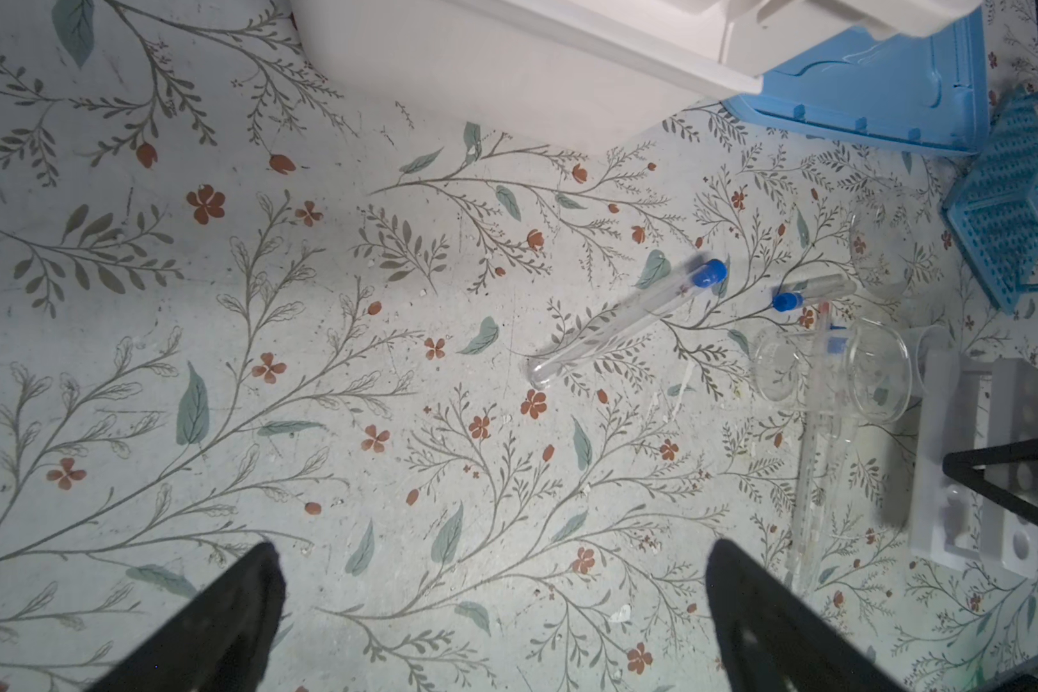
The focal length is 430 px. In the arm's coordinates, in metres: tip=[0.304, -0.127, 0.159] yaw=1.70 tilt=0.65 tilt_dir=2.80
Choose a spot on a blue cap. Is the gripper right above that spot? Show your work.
Blue cap: at (711, 273)
Where the gripper would land: (399, 451)
Offset right in the image ~ 0.206 m
Offset up in the image ~ 0.100 m
Image right, in the arm's axes = (cos(yaw), sin(yaw)) = (cos(1.70), sin(1.70)) = (-0.129, 0.992)
Image up, in the arm's axes = (-sin(yaw), cos(yaw)) = (-0.992, -0.129)
Move = offset right * image right + offset up * image up = 0.206 * (-0.129, 0.992) + 0.100 * (-0.992, -0.129) = (-0.126, 0.191) m
Target = tip + move = (0.304, -0.127) + (-0.126, 0.191) = (0.178, 0.064) m
Length of the move = sqrt((-0.126)**2 + 0.191**2) = 0.229 m
Lined up (within 0.02 m)? 0.229 >= 0.02, so no
